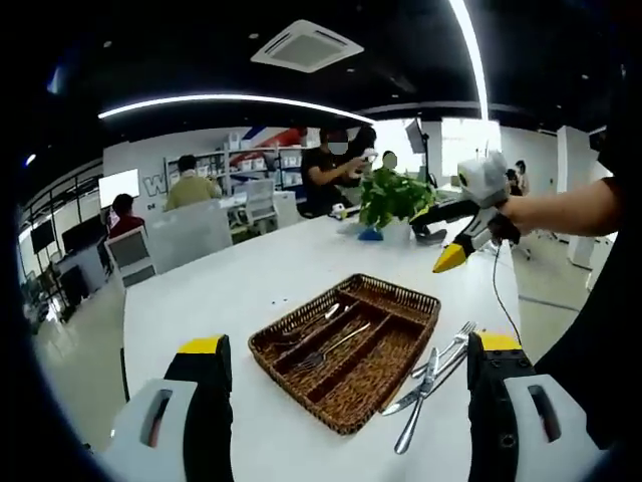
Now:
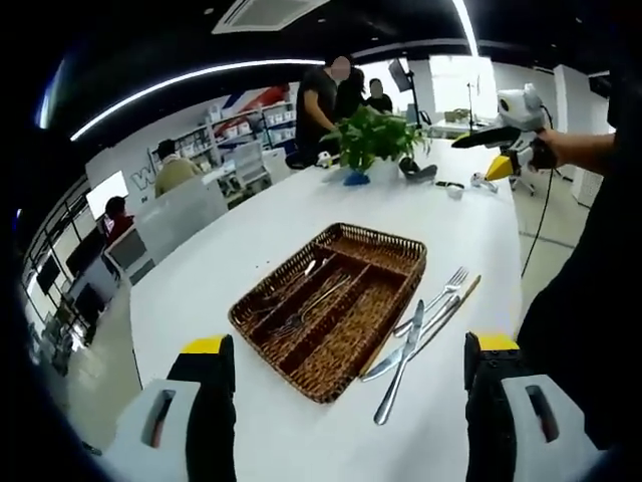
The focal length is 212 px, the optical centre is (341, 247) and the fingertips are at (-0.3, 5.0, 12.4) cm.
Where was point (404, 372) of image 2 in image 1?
[421, 408]
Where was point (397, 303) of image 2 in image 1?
[416, 349]
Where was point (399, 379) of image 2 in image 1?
[417, 413]
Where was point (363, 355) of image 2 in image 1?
[384, 393]
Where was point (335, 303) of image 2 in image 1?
[359, 347]
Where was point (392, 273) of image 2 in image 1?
[411, 323]
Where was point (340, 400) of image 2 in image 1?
[362, 431]
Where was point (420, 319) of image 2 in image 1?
[434, 364]
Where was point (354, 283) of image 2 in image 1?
[376, 330]
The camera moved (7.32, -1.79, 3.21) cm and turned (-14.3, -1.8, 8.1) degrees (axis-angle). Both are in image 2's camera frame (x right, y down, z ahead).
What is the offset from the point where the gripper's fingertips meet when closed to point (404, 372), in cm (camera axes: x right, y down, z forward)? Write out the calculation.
Match in image 1: (421, 408)
Lens distortion: too large to triangulate
Depth ≈ 26.2 cm
Right of the camera ≈ 9.2 cm
Down from the camera ≈ 18.3 cm
Offset = (right, down, depth) - fingertips = (9.2, 18.3, 26.2) - (-0.3, 5.0, 12.4) = (9.5, 13.3, 13.8) cm
Between the fingers? no
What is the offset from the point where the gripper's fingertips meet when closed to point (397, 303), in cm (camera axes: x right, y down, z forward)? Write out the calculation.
Match in image 1: (416, 349)
Lens distortion: too large to triangulate
Depth ≈ 33.3 cm
Right of the camera ≈ 9.3 cm
Down from the camera ≈ 9.2 cm
Offset = (right, down, depth) - fingertips = (9.3, 9.2, 33.3) - (-0.3, 5.0, 12.4) = (9.6, 4.2, 20.9) cm
Between the fingers? no
